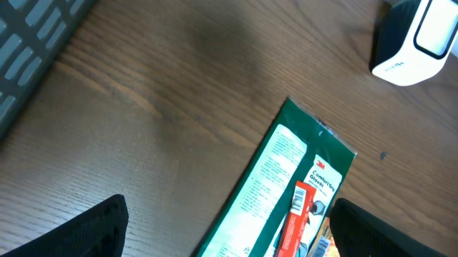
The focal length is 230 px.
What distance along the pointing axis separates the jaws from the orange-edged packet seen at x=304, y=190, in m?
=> 0.166
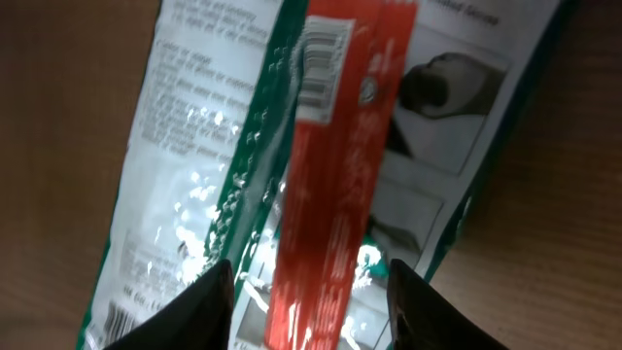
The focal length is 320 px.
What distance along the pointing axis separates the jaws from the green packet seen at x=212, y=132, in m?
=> 0.041
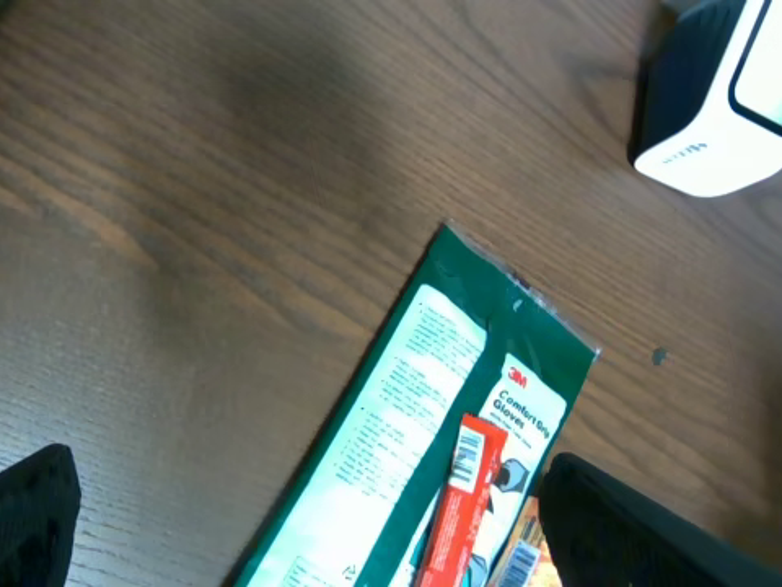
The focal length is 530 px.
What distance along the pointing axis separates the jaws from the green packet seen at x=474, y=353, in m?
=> 0.193
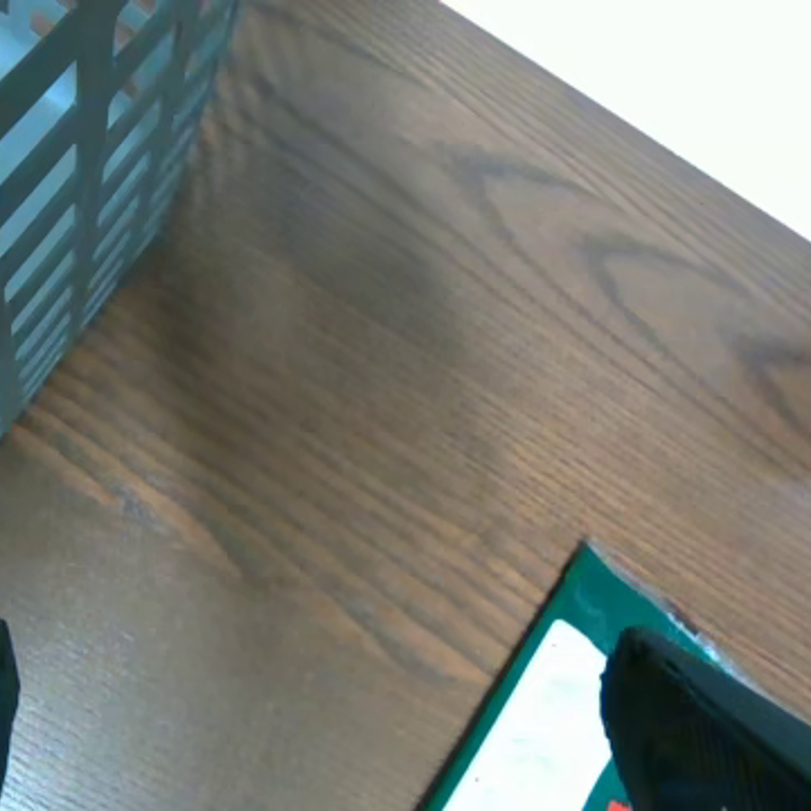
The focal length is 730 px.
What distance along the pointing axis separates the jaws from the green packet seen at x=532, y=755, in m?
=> 0.150
